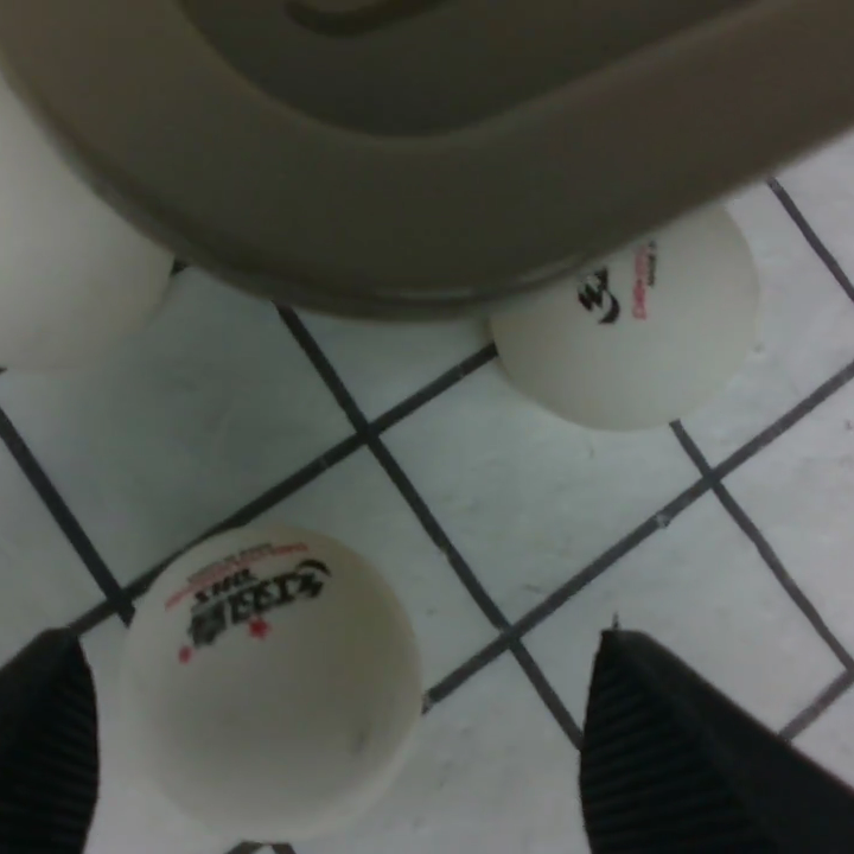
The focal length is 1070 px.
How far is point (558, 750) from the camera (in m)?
0.169
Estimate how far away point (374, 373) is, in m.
0.177
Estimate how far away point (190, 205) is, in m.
0.082
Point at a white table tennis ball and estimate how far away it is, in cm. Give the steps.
Position in the image: (272, 666)
Opposite edges: (122, 683), (420, 683)
Span in the image = 420 - 122 = 298 px
Actual span ≈ 3.8 cm
Depth = focal length · actual span / span in the image = 1070 · 3.8 / 298 = 13.6 cm
